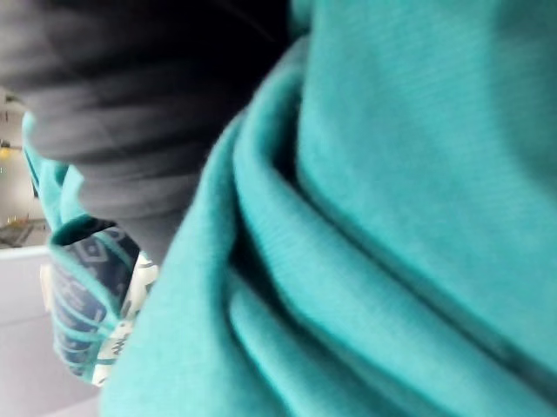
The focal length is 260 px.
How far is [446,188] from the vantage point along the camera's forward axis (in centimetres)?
6.1

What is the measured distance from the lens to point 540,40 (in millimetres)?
50

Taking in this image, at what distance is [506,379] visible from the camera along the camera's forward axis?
0.056 m

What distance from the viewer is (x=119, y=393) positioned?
3.24 inches

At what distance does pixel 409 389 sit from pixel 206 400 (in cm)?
5.0

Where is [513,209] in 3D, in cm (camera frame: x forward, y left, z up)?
(5.5, -5.2, 0.2)

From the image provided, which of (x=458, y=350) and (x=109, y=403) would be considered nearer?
(x=458, y=350)

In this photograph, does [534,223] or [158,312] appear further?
[158,312]

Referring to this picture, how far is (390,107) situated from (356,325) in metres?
0.053

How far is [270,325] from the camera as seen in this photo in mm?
66

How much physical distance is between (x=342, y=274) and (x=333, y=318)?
1.2 centimetres

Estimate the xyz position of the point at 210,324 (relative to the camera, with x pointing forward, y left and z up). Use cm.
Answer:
(6.7, 1.6, -2.7)

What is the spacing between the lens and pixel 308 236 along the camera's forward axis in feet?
0.217

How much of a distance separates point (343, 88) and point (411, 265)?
0.047m

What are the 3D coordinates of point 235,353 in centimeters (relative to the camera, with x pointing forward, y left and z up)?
(6.6, 0.9, -3.4)

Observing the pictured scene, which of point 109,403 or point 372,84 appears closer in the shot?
point 372,84

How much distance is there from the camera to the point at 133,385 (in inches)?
3.18

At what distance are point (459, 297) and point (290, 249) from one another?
0.135ft

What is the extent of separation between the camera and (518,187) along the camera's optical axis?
54mm

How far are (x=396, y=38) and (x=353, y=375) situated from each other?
0.257 ft

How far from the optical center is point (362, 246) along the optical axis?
68mm
